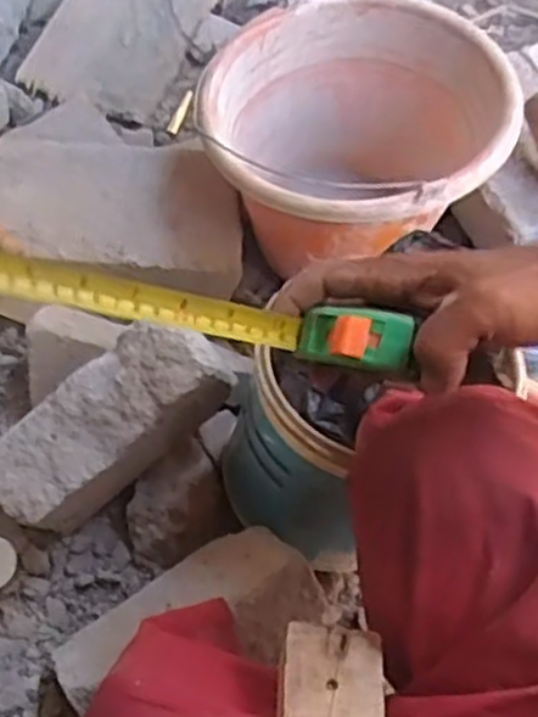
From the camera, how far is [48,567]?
27.02 inches

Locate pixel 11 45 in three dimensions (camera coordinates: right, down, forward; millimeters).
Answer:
(-281, -336, 948)

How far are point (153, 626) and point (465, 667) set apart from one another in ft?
0.698

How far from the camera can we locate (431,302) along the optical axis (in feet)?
1.343

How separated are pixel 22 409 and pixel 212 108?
1.013 ft

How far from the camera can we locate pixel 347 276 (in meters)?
0.428

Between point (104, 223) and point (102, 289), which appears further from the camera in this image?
point (104, 223)

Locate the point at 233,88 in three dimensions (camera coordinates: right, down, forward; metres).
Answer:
(-0.034, -0.232, 0.777)

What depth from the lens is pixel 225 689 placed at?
0.496 meters

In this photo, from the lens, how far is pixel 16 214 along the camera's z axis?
78.1 centimetres

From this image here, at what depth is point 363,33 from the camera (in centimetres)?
81.3

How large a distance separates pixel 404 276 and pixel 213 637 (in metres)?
0.296

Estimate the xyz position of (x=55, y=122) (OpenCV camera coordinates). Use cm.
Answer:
(-21.5, -23.4, 87.1)

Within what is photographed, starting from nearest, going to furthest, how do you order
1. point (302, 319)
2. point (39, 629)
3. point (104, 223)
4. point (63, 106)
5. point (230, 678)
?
point (302, 319) < point (230, 678) < point (39, 629) < point (104, 223) < point (63, 106)

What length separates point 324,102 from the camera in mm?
880

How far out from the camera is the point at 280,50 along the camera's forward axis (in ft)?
2.646

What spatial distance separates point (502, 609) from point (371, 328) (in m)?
0.152

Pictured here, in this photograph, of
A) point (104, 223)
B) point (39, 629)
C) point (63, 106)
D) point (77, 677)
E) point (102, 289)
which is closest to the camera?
point (102, 289)

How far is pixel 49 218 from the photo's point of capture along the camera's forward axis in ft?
2.565

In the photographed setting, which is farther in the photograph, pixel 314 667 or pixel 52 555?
pixel 52 555

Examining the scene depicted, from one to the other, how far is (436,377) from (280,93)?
0.545 m

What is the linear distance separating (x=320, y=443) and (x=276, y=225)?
0.277 meters
